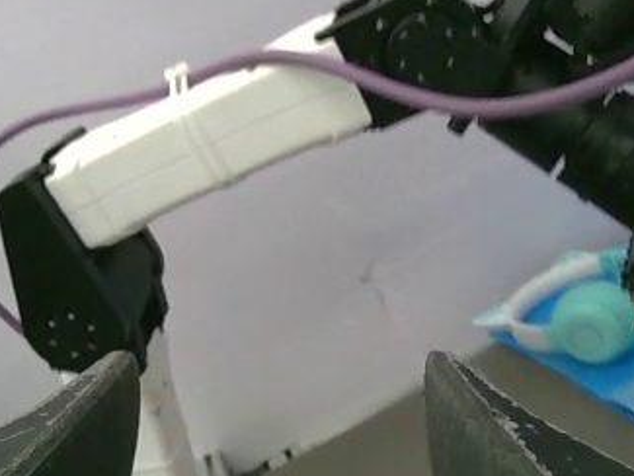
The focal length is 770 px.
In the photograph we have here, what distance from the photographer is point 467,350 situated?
3.085ft

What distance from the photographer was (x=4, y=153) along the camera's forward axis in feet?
2.492

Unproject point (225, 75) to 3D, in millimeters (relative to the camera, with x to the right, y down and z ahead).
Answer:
(-48, -85, 402)

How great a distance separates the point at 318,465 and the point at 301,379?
129 millimetres

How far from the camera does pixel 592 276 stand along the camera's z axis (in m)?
0.909

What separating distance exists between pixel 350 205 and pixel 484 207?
17.1 centimetres

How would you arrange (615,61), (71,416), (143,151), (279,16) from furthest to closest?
(279,16) > (143,151) > (615,61) > (71,416)

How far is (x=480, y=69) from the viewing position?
361 mm

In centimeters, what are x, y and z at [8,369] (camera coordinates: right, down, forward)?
(-33.9, 14.5, 82.8)

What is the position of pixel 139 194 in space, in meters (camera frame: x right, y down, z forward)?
(-0.097, -0.024, 0.418)

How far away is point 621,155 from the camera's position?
367 mm

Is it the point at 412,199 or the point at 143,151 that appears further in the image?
the point at 412,199

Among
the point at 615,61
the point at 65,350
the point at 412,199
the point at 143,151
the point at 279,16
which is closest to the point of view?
the point at 615,61

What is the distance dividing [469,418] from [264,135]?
0.301 meters

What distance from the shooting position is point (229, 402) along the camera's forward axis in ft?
2.994

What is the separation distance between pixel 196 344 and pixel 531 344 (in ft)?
1.226

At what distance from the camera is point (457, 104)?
1.178 ft

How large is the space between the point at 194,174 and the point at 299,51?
0.088m

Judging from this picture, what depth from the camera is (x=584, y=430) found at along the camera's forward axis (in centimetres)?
72.3

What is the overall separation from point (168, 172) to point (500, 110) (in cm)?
17.5

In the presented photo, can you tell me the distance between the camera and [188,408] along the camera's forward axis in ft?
2.958

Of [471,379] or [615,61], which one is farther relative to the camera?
[615,61]

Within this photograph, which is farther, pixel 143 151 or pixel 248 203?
pixel 248 203
